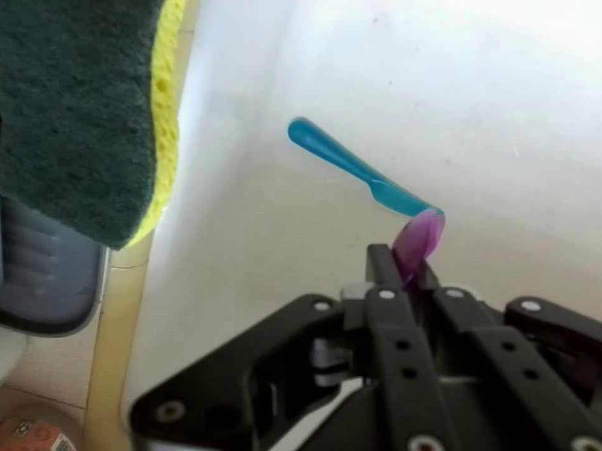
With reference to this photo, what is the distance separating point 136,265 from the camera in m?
0.30

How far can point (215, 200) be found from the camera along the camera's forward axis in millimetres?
456

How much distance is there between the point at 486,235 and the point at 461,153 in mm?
91

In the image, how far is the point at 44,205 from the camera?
19.2 cm

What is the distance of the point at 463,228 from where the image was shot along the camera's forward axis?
45.1cm

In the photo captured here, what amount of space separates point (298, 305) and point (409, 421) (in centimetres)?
5.1

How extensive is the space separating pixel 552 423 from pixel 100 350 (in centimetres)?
32.1

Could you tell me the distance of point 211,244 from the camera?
47.9cm

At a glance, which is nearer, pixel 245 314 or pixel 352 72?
pixel 352 72

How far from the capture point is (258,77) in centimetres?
39.8

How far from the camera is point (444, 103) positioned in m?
0.40

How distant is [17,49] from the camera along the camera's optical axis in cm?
17.0

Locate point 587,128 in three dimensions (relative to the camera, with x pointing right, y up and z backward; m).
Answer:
(0.249, 0.085, -0.398)

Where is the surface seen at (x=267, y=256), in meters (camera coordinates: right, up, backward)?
(-0.035, -0.032, -0.480)

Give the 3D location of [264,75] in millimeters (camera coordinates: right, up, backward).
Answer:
(-32, 129, -397)

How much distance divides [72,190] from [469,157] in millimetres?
342

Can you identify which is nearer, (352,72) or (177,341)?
(352,72)

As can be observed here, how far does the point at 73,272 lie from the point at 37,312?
39 millimetres

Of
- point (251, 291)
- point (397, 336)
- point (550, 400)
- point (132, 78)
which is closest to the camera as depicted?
point (550, 400)

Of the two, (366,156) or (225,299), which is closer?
(366,156)

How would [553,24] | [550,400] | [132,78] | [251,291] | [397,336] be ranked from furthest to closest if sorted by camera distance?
[251,291], [553,24], [132,78], [397,336], [550,400]

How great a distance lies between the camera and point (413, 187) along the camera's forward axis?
436mm

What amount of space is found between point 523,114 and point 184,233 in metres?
0.34
